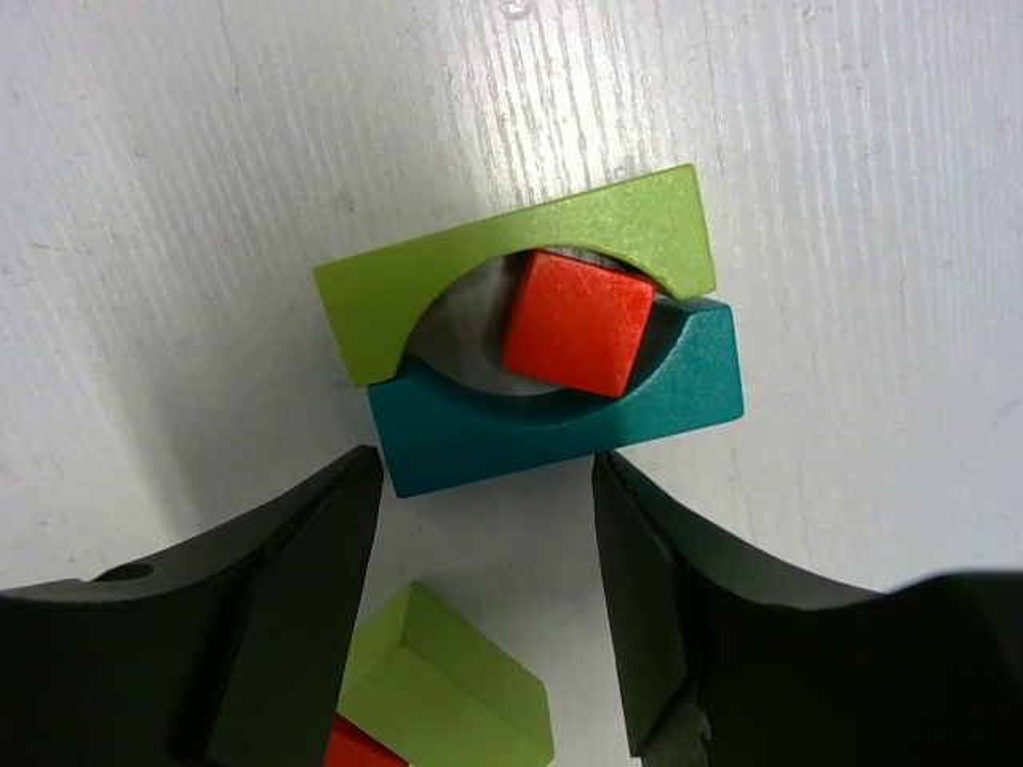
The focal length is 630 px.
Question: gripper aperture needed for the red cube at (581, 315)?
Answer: 26 mm

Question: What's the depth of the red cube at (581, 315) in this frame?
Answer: 124 mm

